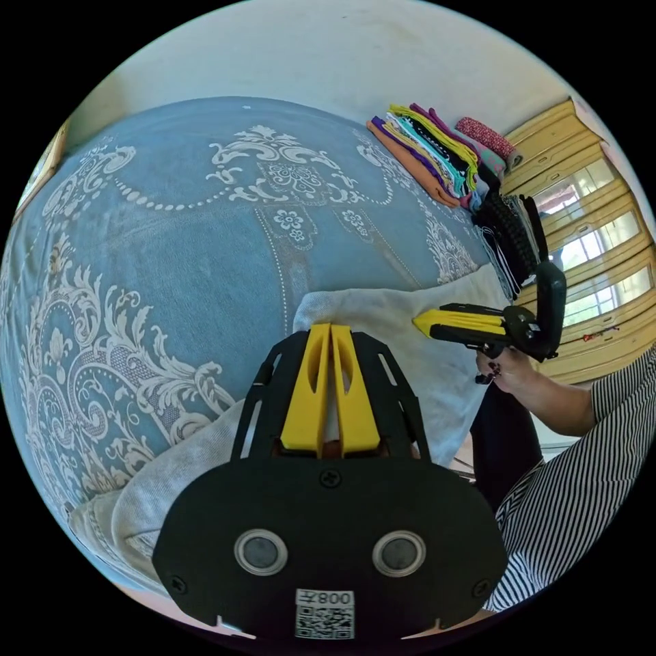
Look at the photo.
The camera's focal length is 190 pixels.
Operator: Estimate depth: pixel column 292, row 234. In cm, please. Roughly is fine.
Robot: 29
Operator: Of pixel column 446, row 279 and pixel column 197, row 274, which one is farther from the camera?
Robot: pixel column 446, row 279
Operator: How far does pixel column 214, row 304 lie from the point of view of this shot (cm)? Roughly is fine.
Robot: 22
Operator: Camera-to-pixel column 178, row 397 range (cm)? Roughly is fine.
Robot: 17
Operator: Which is closer: pixel column 213, row 328, pixel column 309, row 204?
Robot: pixel column 213, row 328
Operator: So how far is pixel column 213, row 328 from pixel column 214, row 304 (cm)? Roughly is fine.
Robot: 3
